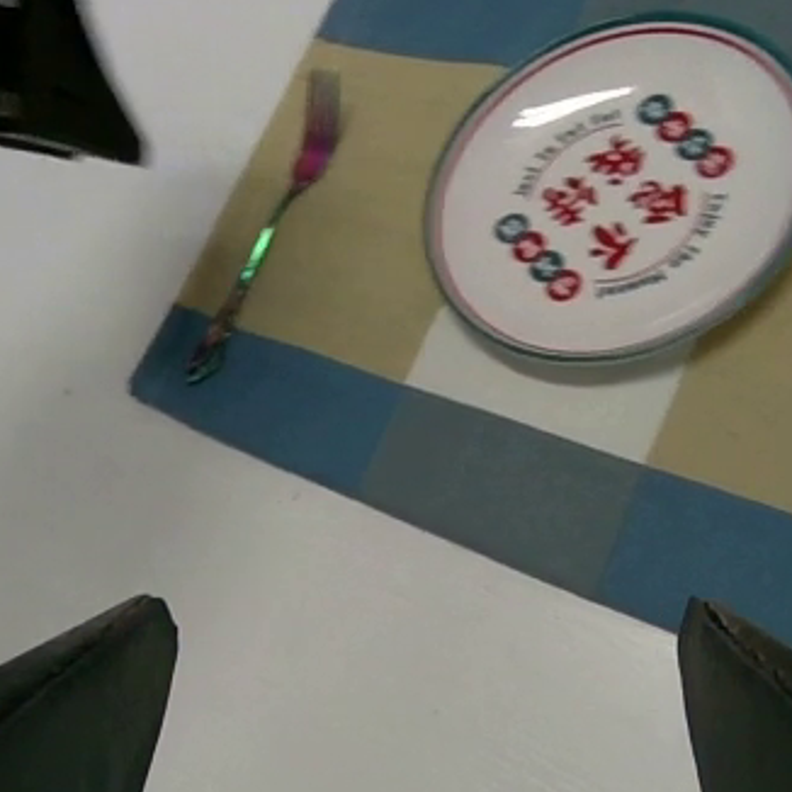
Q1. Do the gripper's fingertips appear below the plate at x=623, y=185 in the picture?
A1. Yes.

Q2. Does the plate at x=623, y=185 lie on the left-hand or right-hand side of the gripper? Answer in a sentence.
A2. In this image, the plate at x=623, y=185 sits on the gripper's right.

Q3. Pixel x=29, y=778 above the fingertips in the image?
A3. No.

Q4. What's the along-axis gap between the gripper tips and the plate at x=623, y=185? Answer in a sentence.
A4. Along the tool axis, the plate at x=623, y=185 sits beyond the tool tip by 35.7 cm.

